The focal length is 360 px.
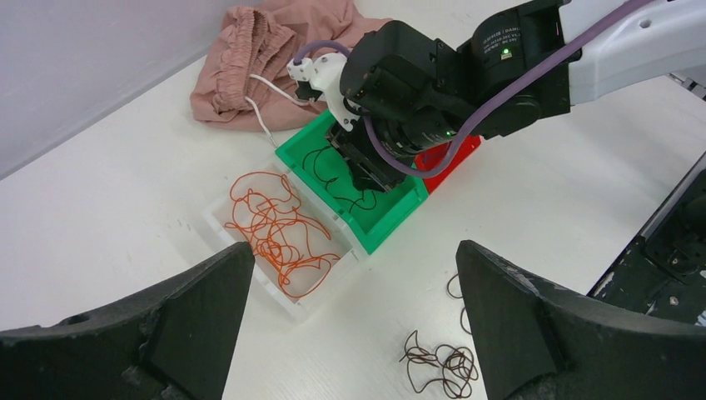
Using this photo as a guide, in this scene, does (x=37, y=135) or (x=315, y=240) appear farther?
(x=37, y=135)

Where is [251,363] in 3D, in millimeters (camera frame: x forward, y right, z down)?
(449, -135, 204)

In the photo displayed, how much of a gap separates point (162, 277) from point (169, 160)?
183 millimetres

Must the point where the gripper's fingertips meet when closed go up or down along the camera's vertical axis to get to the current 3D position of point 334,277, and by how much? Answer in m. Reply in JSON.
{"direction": "down", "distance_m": 0.078}

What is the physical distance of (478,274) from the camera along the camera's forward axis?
12.2cm

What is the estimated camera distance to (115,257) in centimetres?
49.9

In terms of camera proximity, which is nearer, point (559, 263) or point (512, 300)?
point (512, 300)

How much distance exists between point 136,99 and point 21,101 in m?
0.14

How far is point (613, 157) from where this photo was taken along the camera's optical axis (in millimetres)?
563

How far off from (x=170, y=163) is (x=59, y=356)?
565 millimetres

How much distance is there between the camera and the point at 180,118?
584 millimetres

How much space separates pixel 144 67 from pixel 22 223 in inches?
11.70

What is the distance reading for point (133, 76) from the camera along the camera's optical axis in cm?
59.5

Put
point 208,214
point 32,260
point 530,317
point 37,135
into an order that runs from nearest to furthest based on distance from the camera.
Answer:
point 530,317 → point 208,214 → point 32,260 → point 37,135

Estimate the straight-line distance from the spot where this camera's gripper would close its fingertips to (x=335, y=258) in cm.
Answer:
35.4

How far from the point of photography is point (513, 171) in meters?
0.55

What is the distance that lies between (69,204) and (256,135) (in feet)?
0.95

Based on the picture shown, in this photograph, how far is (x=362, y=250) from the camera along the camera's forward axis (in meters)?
0.46

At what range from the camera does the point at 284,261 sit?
0.49 meters

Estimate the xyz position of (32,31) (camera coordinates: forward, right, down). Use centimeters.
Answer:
(46.1, -42.1, -21.9)

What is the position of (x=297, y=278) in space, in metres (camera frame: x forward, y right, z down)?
(0.485, -0.082, 0.104)

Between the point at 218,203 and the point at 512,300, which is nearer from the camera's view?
the point at 512,300

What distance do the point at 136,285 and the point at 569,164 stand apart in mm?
656

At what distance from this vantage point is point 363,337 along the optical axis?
463 mm

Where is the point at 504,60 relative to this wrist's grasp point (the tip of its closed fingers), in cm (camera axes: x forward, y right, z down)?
(9.7, 10.2, -11.5)

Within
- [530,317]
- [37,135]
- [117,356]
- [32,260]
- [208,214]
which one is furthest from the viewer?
[37,135]

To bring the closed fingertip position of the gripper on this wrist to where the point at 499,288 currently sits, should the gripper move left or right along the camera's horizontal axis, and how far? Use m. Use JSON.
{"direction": "right", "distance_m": 0.043}
